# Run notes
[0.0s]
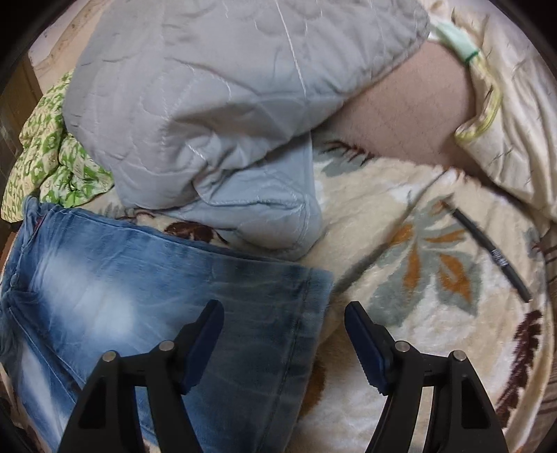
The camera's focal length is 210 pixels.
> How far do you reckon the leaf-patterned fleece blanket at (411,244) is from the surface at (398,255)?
0.7 in.
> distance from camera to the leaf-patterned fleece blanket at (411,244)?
6.0 in.
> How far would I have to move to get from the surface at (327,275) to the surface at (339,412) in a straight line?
3.7 in.
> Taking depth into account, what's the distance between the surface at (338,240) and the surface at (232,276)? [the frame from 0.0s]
3.3 in.
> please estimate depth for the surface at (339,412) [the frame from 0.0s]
4.1 in.
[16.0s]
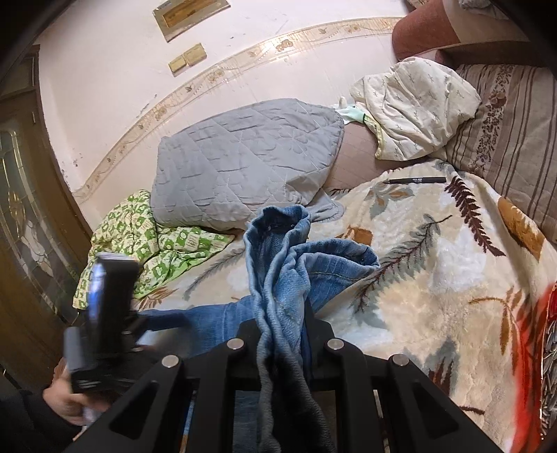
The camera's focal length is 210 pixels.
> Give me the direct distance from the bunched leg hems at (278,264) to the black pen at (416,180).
17.5 in.
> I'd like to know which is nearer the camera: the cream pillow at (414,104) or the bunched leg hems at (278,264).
The bunched leg hems.
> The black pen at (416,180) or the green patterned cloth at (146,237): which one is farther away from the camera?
The green patterned cloth.
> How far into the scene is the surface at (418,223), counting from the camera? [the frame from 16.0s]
11.4 in.
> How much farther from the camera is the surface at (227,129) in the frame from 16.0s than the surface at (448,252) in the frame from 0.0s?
14.1 in.
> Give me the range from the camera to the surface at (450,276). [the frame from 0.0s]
5.4 in.
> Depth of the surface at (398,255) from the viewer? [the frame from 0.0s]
5.8 in.
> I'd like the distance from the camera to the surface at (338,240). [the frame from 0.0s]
6.4 in.
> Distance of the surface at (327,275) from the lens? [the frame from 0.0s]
5.0 in.
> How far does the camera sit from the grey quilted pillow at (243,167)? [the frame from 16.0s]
17.9 in.
